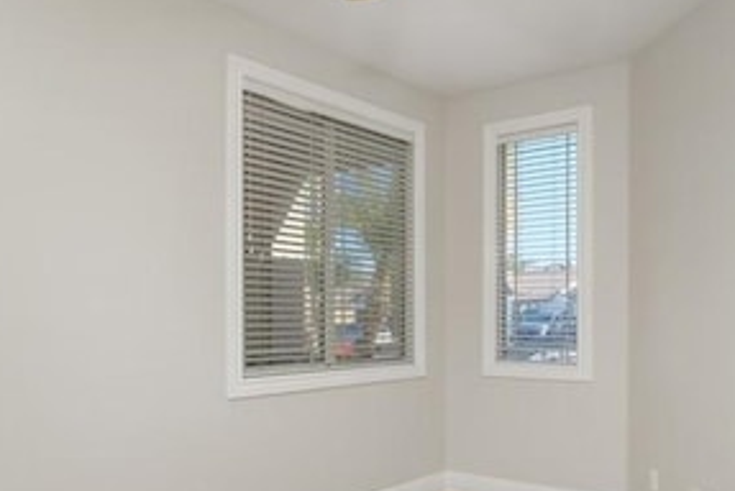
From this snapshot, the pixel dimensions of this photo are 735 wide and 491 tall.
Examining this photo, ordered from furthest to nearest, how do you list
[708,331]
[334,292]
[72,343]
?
[334,292] > [708,331] > [72,343]

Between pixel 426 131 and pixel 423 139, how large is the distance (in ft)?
0.21

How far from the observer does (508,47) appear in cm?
408

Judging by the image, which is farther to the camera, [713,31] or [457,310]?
[457,310]

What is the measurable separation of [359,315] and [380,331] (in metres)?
0.23

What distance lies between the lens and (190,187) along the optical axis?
3327mm

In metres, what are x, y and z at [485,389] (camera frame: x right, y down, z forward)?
(0.79, 0.97, 4.67)

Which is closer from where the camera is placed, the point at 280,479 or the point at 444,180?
the point at 280,479

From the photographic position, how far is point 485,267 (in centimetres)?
471

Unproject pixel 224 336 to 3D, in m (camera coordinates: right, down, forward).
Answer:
(-0.69, 0.45, 3.41)

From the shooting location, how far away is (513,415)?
4529 mm

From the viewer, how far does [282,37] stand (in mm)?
3851

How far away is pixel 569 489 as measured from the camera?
13.9 ft

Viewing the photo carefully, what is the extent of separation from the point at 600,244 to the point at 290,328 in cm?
191

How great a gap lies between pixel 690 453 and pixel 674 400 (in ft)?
0.93

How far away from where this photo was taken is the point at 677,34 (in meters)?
3.78

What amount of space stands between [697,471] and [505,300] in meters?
1.65

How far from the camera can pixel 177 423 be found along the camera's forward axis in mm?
3175

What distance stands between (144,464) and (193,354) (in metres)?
0.53

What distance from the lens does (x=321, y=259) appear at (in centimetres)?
408

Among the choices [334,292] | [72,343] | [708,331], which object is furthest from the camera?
[334,292]

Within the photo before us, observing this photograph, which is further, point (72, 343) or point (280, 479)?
point (280, 479)

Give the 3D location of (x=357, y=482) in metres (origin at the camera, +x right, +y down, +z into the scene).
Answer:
(-0.06, 1.40, 4.08)
